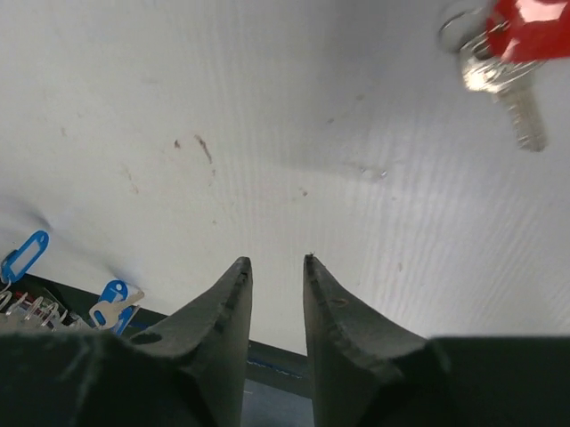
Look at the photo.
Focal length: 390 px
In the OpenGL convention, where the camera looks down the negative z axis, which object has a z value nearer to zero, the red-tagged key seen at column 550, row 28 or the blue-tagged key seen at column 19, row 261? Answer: The red-tagged key
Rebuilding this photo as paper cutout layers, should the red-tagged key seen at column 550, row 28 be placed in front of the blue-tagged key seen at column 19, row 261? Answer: Yes
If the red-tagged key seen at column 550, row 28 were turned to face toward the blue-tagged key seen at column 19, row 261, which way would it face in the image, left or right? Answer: Left
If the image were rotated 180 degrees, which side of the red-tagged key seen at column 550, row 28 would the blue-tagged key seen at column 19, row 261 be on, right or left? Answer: Right
